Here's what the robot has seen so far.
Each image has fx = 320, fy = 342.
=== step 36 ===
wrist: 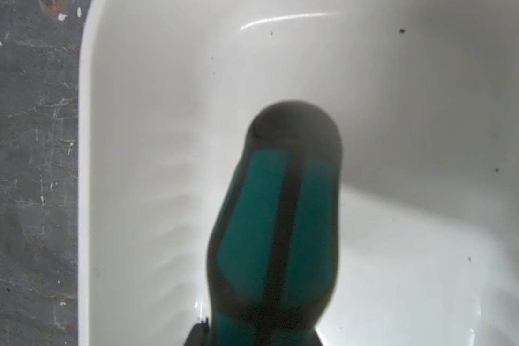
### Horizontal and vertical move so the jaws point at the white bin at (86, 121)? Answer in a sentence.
The lateral and vertical move bringing the gripper in line with the white bin at (86, 121) is 6.2 cm to the left and 5.0 cm up.

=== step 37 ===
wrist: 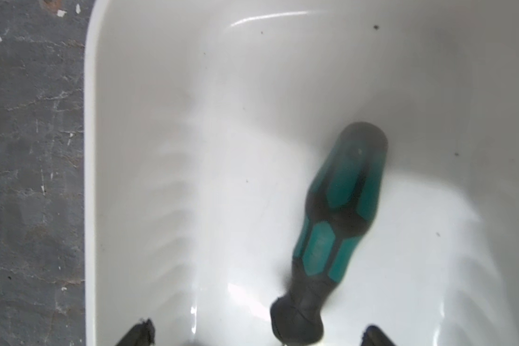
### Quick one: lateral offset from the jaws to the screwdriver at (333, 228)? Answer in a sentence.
The TCP must translate sideways to align with the screwdriver at (333, 228), by 2.7 cm to the right.

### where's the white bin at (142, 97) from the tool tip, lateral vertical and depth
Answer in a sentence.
For the jaws to reach the white bin at (142, 97), they need to travel 5.3 cm to the left, 5.0 cm up and 6.7 cm forward.

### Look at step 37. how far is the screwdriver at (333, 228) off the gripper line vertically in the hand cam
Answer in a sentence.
Viewed through the wrist-mounted camera, the screwdriver at (333, 228) is displaced vertically from the gripper's boresight by 0.5 cm up.

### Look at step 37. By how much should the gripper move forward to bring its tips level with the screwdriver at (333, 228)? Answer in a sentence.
Measured along the approach axis, the fingertips are short of the screwdriver at (333, 228) by 4.3 cm.

